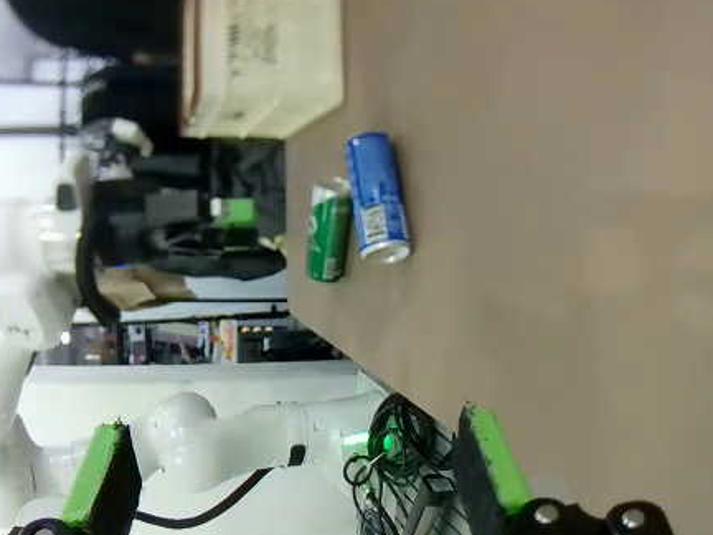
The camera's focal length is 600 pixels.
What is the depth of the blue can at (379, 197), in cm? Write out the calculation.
True size ≈ 5.0 cm
Endpoints: (353, 202), (402, 193)
Apparent size = √((402 - 353)² + (202 - 193)²) = 50 px
Distance = focal length · true size / apparent size = 600 · 5.0 / 50 = 60.0 cm
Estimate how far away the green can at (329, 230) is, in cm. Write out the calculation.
True size ≈ 14.0 cm
Endpoints: (327, 281), (332, 179)
Apparent size = √((332 - 327)² + (281 - 179)²) = 102 px
Distance = focal length · true size / apparent size = 600 · 14.0 / 102 = 82.4 cm
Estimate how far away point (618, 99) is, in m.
0.295
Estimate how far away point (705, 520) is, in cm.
21.7
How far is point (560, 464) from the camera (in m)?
0.342
